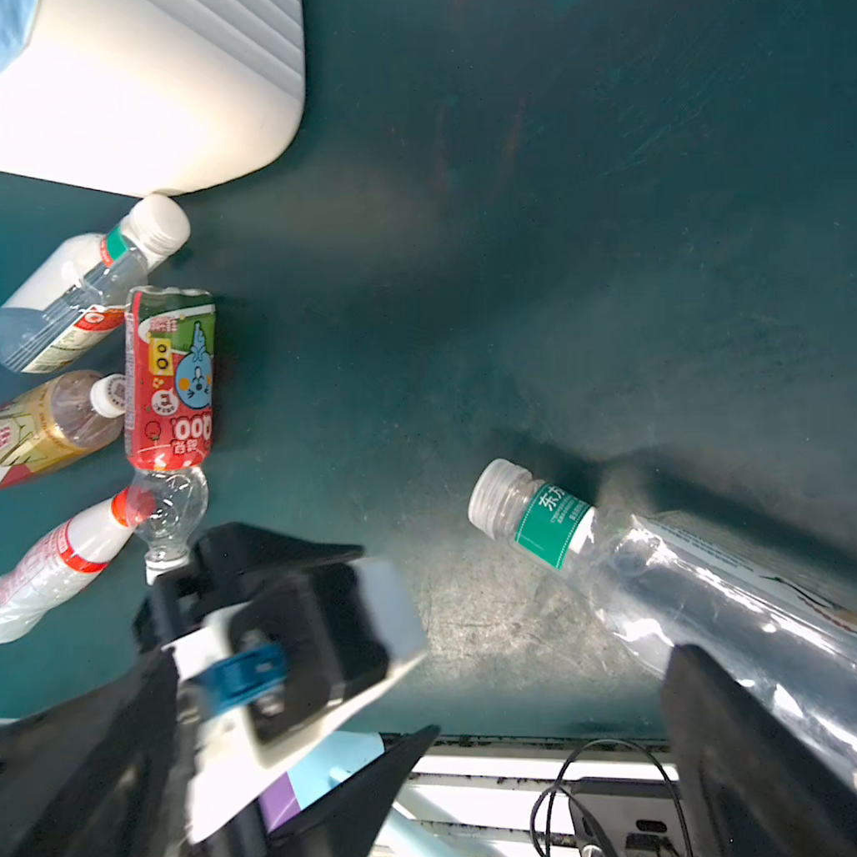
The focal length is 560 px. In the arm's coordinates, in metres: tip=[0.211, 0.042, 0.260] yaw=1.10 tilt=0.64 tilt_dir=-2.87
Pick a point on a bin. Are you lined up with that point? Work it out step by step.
Bin: at (162, 70)
Spot straight below the gripper: (604, 448)
Error right in the picture ≈ -0.203 m
Error up in the picture ≈ 0.189 m
Picture right, in the arm's axes = (cos(yaw), sin(yaw)) = (cos(1.10), sin(1.10)) = (0.454, 0.891)
Picture up, in the arm's axes = (-sin(yaw), cos(yaw)) = (-0.891, 0.454)
Move = error right * picture right + error up * picture up = -0.203 * (0.454, 0.891) + 0.189 * (-0.891, 0.454) = (-0.261, -0.095) m
New position = tip + move = (0.211, 0.042) + (-0.261, -0.095) = (-0.050, -0.053) m
Length of the move = sqrt((-0.261)^2 + (-0.095)^2) = 0.278 m
Lined up (within 0.02 m)? 0.278 >= 0.02, so no
